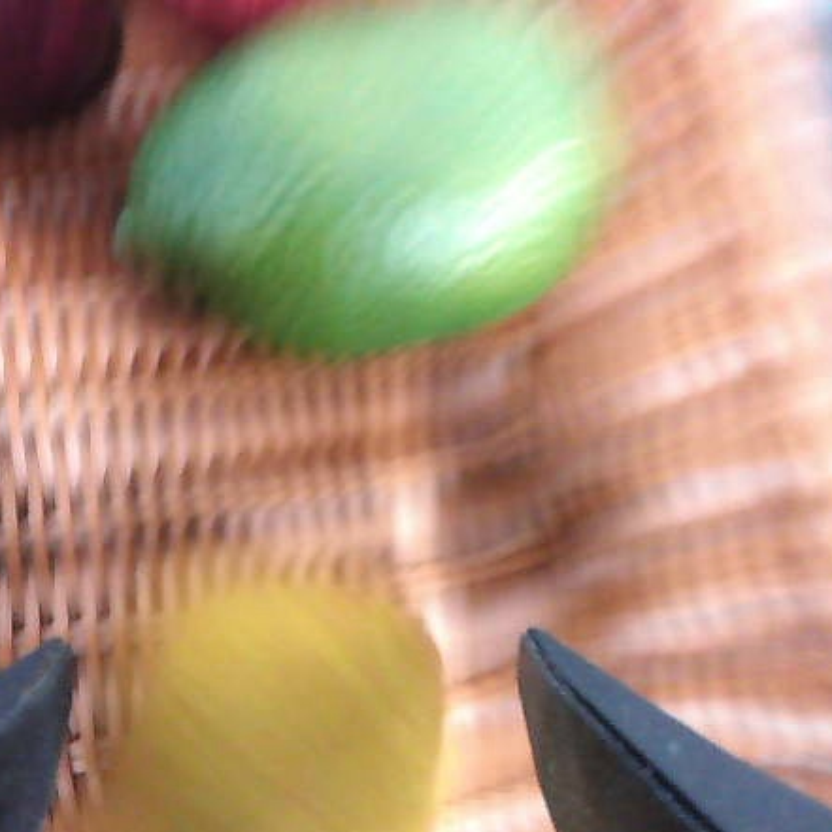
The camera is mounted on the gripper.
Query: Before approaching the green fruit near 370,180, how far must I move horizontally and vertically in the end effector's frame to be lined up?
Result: Right: 1.0 cm, up: 6.4 cm
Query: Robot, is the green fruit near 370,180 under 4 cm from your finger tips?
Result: No
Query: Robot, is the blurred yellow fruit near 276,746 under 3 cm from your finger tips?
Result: Yes
